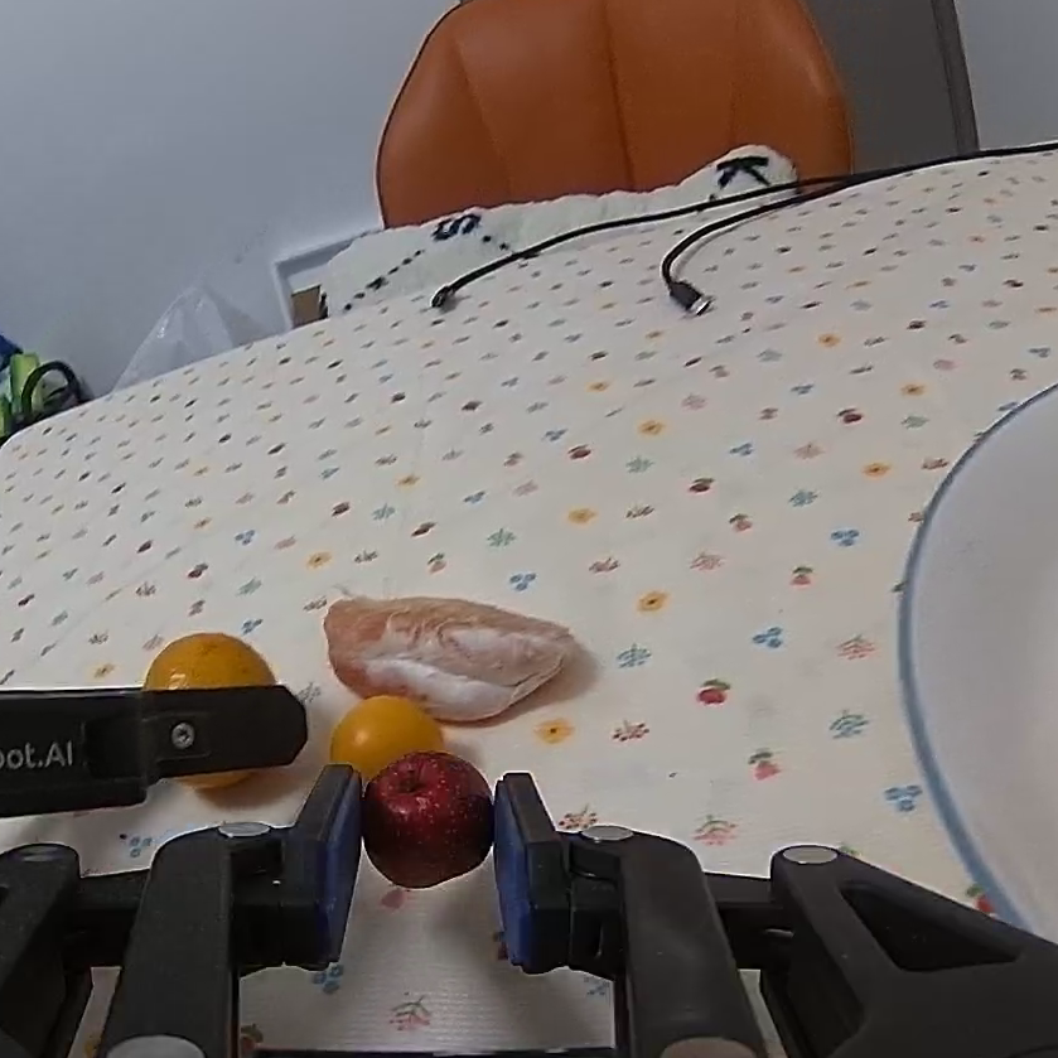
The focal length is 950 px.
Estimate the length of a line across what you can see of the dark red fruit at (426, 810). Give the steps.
Actual span ≈ 2.0 cm
Edge pixels: (426, 753), (426, 887)
Span in pixels = 887 - 753 = 134 px
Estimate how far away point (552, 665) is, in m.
0.214
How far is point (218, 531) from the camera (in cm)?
35.3
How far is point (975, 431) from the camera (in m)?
0.245
